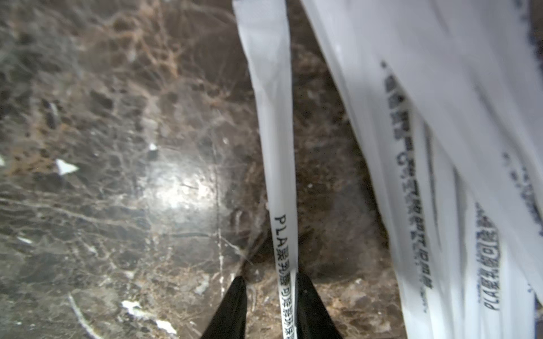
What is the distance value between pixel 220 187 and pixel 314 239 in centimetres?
4.8

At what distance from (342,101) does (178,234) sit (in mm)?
87

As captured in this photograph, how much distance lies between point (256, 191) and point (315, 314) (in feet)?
0.15

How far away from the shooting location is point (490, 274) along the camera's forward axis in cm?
8.5

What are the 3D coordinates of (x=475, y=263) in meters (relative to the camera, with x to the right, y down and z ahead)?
(0.090, 0.036, 0.082)

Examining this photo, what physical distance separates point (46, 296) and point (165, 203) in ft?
0.33

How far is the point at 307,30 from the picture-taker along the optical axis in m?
0.06

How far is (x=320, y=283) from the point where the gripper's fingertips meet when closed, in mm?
27

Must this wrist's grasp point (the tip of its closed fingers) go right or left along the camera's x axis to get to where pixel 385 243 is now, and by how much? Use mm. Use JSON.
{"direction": "right", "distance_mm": 54}

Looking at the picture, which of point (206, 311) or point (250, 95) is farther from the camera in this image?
point (206, 311)

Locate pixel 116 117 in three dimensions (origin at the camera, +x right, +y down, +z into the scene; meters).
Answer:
(-0.055, -0.019, 0.069)

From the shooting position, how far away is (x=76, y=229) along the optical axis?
0.09 m

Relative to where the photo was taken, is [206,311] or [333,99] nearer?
[333,99]

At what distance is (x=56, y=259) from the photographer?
0.318 ft

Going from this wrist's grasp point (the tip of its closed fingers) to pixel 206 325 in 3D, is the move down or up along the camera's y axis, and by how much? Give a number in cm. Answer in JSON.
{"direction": "down", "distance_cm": 3.5}

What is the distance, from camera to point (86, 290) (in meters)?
0.11

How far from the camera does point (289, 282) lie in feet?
0.32

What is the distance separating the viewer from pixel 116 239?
3.59 inches

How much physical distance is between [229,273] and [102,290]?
74mm

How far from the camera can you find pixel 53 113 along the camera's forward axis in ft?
0.23

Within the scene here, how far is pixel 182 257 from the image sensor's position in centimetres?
9.4

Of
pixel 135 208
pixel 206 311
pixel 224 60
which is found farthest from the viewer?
pixel 206 311

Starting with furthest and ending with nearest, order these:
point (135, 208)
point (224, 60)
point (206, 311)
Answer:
1. point (206, 311)
2. point (135, 208)
3. point (224, 60)

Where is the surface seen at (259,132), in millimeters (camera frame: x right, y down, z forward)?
(-3, -14, 70)

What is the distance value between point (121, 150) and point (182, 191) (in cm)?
2.7

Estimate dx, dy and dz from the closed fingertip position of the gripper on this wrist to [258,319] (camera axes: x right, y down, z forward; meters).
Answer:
(-0.006, 0.030, 0.017)

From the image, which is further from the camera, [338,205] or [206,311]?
[206,311]
